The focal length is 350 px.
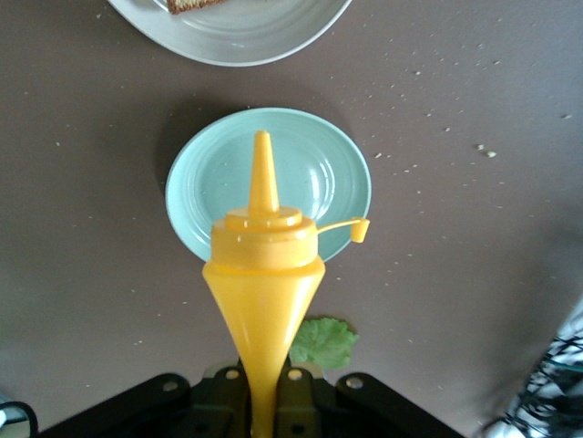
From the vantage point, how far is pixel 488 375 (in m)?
0.69

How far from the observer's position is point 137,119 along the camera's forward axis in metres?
0.30

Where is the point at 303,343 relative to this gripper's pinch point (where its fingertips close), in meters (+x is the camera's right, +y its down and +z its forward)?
(0.026, 0.124, 0.364)

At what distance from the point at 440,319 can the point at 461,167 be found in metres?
0.28

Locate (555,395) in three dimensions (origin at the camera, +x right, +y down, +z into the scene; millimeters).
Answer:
(582, 389, 779)

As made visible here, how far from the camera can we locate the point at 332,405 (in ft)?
0.35

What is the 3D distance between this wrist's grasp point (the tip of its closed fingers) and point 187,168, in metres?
0.21

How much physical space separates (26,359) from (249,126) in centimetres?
47.5

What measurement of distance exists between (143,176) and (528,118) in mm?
382

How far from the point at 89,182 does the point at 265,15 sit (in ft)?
0.73

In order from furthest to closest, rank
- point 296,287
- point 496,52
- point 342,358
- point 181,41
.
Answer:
point 342,358 → point 496,52 → point 181,41 → point 296,287

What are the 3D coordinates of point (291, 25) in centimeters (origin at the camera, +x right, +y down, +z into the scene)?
(-0.2, -14.4, 25.8)

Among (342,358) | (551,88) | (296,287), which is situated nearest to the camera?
(296,287)

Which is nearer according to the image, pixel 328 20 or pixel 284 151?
pixel 328 20

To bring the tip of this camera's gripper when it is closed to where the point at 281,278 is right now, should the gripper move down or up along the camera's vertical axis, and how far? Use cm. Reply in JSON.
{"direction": "up", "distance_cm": 4.2}

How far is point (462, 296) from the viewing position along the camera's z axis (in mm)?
517

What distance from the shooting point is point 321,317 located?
50.9 centimetres

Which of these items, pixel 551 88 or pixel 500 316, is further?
pixel 500 316

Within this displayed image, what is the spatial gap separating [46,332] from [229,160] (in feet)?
1.19

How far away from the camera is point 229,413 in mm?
95

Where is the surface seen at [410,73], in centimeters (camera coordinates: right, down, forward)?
(10.1, -12.8, 30.6)

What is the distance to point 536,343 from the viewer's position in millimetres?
636

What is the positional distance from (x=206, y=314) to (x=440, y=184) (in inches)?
13.29

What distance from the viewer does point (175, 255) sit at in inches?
15.95

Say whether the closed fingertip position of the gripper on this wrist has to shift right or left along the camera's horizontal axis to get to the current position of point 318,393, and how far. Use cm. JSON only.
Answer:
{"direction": "right", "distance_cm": 1.8}

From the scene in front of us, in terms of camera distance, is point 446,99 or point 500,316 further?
point 500,316

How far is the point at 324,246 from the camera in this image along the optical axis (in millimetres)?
397
